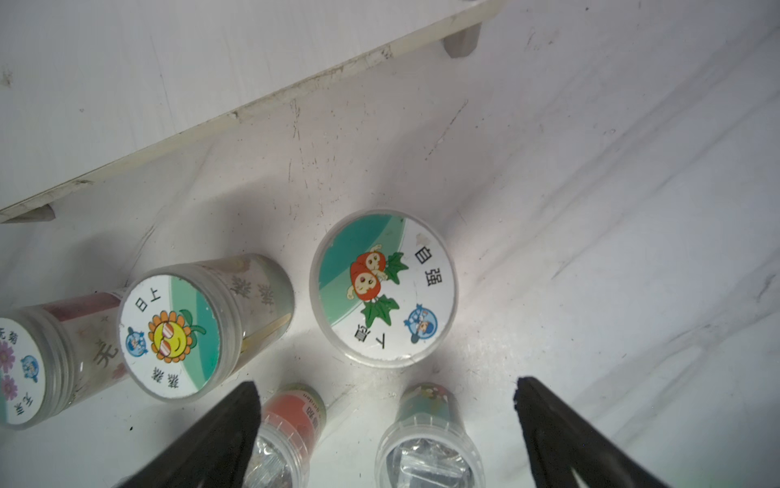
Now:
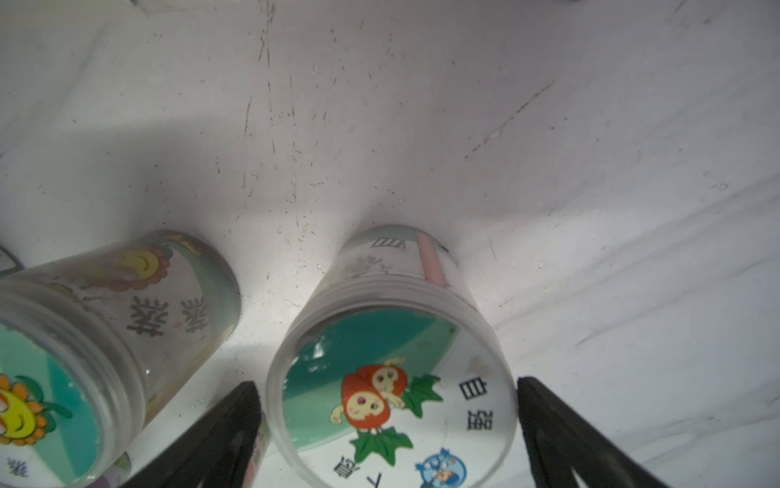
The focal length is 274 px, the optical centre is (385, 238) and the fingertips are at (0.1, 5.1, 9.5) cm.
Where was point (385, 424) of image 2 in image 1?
[379, 293]
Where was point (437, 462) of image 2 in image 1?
[416, 316]
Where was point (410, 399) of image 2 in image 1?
[389, 272]
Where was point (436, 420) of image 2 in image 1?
[408, 283]
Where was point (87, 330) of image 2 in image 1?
[214, 283]
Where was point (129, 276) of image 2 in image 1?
[230, 267]
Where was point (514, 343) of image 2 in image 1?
[501, 287]
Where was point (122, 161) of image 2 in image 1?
[219, 216]
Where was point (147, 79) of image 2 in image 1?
[234, 164]
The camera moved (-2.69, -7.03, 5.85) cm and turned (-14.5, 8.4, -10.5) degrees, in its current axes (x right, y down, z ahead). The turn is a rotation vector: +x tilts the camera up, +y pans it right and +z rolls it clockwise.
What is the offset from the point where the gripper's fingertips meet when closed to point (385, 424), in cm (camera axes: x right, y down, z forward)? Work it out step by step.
Same point in image 1: (379, 293)
Lens distortion: small
With the camera's turn undone = (379, 293) rotated by (14.5, -8.4, 10.5) degrees = (335, 218)
Parallax in y = 218 - 424 = -206 px
Pixels from centre = 218 - 238 = -20 px
Depth = (focal length · move down - pixels from centre · move ahead) / parallax = (274 · (-7.03) - (-20) · 5.85) / (-206) = (-1926.22 - (-117)) / (-206) = -1809.22 / (-206) = 8.8 cm
Right of the camera ≈ 0.0 cm
Down from the camera ≈ 5.6 cm
From the fingertips = (right, down, depth) - fingertips = (0.0, 5.6, 8.8) - (0.1, 5.1, 9.5) = (-0.1, 0.5, -0.7) cm
Is that point where the fingertips would close? yes
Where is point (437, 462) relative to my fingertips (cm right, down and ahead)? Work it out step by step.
Same point in image 1: (416, 316)
Lens distortion: small
With the camera's turn undone = (416, 316) rotated by (14.5, -8.4, 10.5) degrees = (367, 245)
Parallax in y = 245 - 462 = -217 px
Pixels from centre = 245 - 238 = 7 px
Depth = (focal length · move down - pixels from centre · move ahead) / parallax = (274 · (-7.03) - 7 · 5.85) / (-217) = (-1926.22 - 40.95) / (-217) = -1967.17 / (-217) = 9.1 cm
Right of the camera ≈ 1.7 cm
Down from the camera ≈ 7.0 cm
From the fingertips = (right, down, depth) - fingertips = (1.7, 7.0, 9.1) - (0.1, 5.1, 9.5) = (1.6, 1.9, -0.4) cm
Is that point where the fingertips would close? maybe
